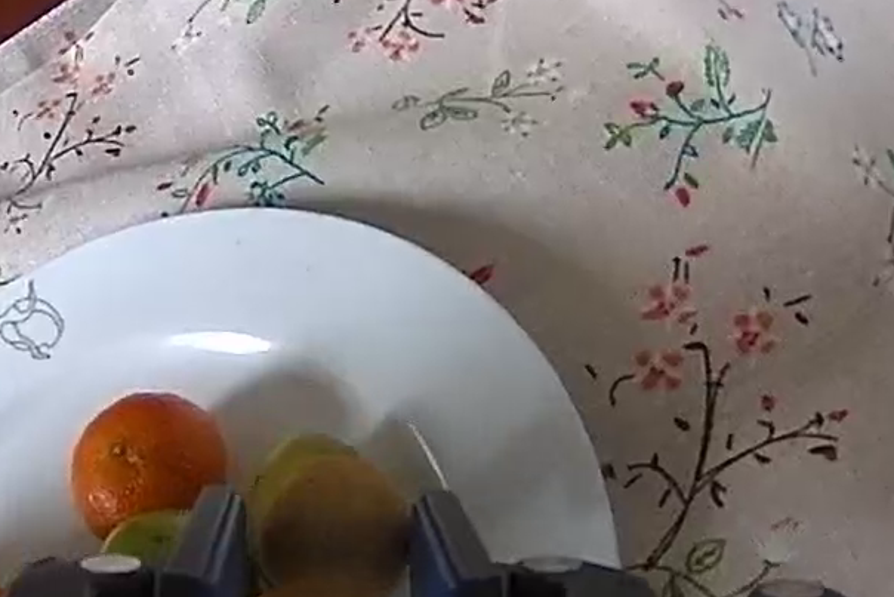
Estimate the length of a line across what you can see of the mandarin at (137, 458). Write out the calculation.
Real size ≈ 3.3 cm
Edges: (67, 482), (219, 431)
Apparent size = √((219 − 67)² + (482 − 431)²) = 160 px
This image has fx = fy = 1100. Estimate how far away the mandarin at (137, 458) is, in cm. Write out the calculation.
Distance from the camera = focal length × real size ÷ apparent size = 1100 × 3.3 ÷ 160 = 22.7 cm
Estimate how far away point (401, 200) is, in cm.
25.2
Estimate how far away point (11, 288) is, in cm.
27.7
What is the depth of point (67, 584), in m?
0.09
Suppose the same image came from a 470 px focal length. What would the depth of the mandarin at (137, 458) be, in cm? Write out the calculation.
Distance from the camera = focal length × real size ÷ apparent size = 470 × 3.3 ÷ 160 = 9.7 cm
